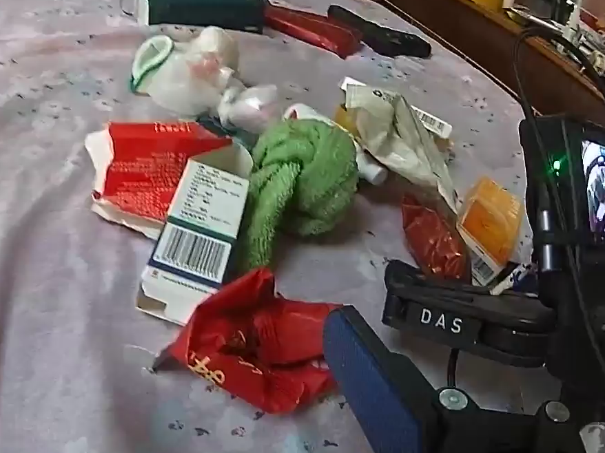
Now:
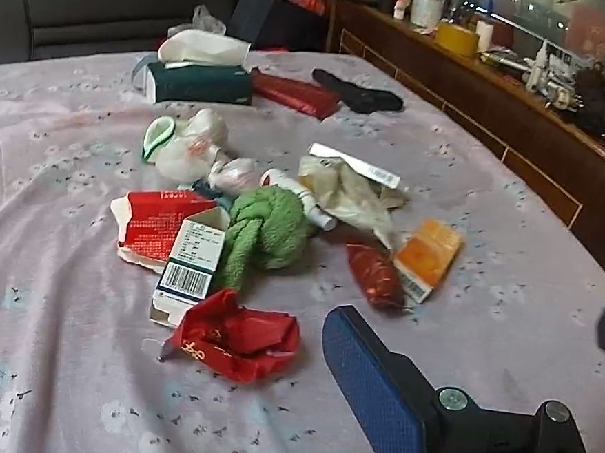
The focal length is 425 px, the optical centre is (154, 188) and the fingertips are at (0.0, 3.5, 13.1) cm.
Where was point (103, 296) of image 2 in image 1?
[69, 270]
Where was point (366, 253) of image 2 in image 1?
[427, 217]
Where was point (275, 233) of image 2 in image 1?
[320, 185]
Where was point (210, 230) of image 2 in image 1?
[227, 177]
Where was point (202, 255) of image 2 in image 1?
[217, 213]
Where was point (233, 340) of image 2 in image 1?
[265, 347]
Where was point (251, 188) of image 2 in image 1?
[277, 123]
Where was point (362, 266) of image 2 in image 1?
[423, 235]
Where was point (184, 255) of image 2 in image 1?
[189, 213]
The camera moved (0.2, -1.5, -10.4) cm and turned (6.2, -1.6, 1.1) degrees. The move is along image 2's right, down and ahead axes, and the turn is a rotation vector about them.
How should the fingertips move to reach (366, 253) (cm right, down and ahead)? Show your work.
In image 1: (427, 217)
Lens distortion: too large to triangulate
Depth by eye ≈ 32.2 cm
Right of the camera ≈ 17.8 cm
Down from the camera ≈ 5.4 cm
From the fingertips = (right, down, depth) − fingertips = (17.8, 5.4, 32.2) − (0.0, 3.5, 13.1) = (17.8, 1.9, 19.1) cm
Between the fingers? no
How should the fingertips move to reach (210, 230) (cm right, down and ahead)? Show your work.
In image 1: (227, 177)
Lens distortion: small
With the camera's turn undone = (227, 177) rotated by (-6.2, 1.6, -1.1) degrees = (240, 222)
Parallax in x = 240 − 210 = 30 px
Pixels from centre = 240 − 154 = 86 px
Depth = (focal length × move right − pixels from centre × move ahead) / parallax = (425 × 0.2 − 86 × (-10.4)) / 30 = (85 − (-894.4)) / 30 = 979.4 / 30 = 32.6 cm
Right of the camera = (x − centre x) × depth / focal length = (210 − 154) × 32.6 / 425 = 4.3 cm
Down from the camera = (y − centre y) × depth / focal length = (230 − 188) × 32.6 / 425 = 3.2 cm
From the fingertips = (right, down, depth) − fingertips = (4.3, 3.2, 32.6) − (0.0, 3.5, 13.1) = (4.3, -0.3, 19.5) cm
Between the fingers? no
